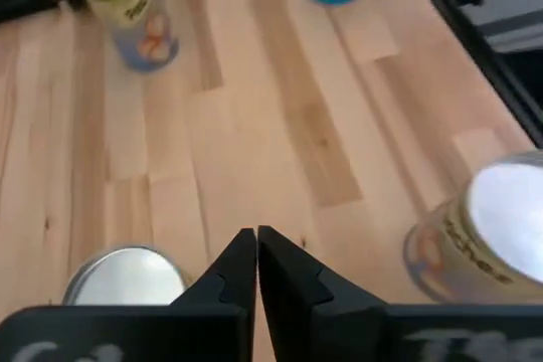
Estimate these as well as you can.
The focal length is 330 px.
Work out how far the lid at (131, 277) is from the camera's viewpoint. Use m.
The camera is separated from the lid at (131, 277) by 0.263 meters.
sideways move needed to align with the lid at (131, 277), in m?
The arm's lateral step to align the jaws with the lid at (131, 277) is 0.086 meters to the left.
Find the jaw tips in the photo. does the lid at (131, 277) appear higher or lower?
In the photo, the lid at (131, 277) appears lower than the jaw tips.
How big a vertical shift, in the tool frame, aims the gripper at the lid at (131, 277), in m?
In the end effector frame, the vertical misalignment between the approach axis and the lid at (131, 277) is 0.105 meters down.
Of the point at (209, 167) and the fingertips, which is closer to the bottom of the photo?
The fingertips are nearer the bottom of the photo than the point at (209, 167).
